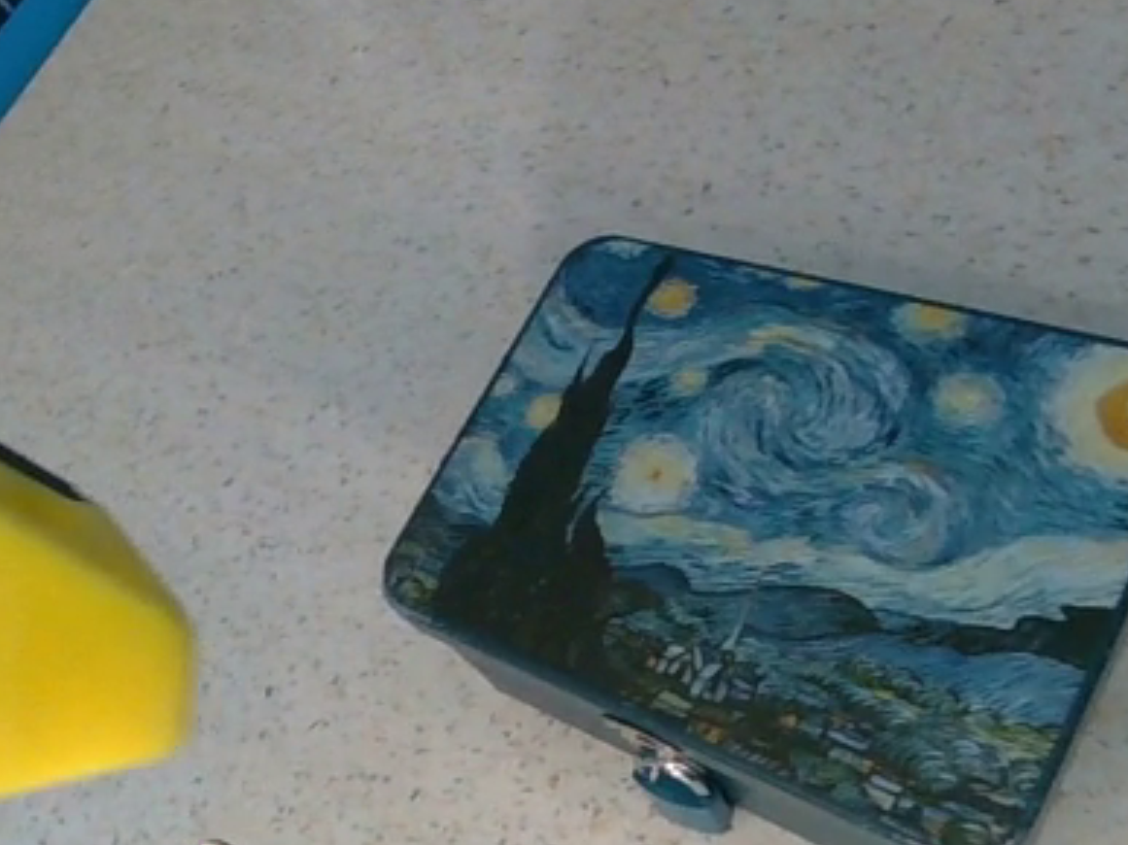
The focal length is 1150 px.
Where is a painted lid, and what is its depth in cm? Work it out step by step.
Position in the image: (814, 525)
Edges: (502, 364), (1119, 634)
Apparent span = sqrt((1119 - 502)^2 + (634 - 364)^2) = 673 px
Physical span: about 17.3 cm
Depth = focal length * physical span / apparent span = 1150 * 17.3 / 673 = 29.6 cm
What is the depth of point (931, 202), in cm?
38.4
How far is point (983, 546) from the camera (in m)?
0.256
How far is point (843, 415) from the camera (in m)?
0.282
